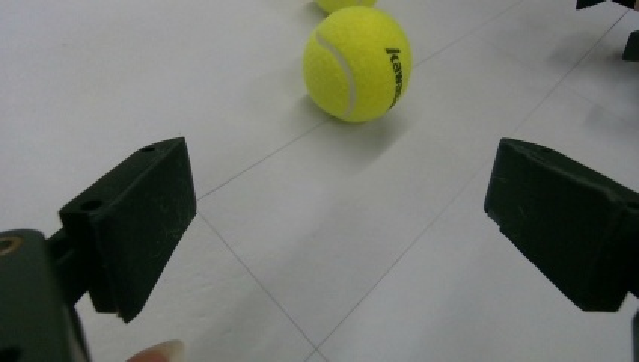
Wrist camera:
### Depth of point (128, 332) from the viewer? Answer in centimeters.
Somewhere near 13 cm.

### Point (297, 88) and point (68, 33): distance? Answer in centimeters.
Around 17 cm, point to point.

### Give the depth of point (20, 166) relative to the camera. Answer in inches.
That's 7 in.

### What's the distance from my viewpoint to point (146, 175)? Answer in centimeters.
I'd estimate 7 cm.

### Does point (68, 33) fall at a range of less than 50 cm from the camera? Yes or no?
Yes

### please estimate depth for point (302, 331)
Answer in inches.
It's 5 in away.

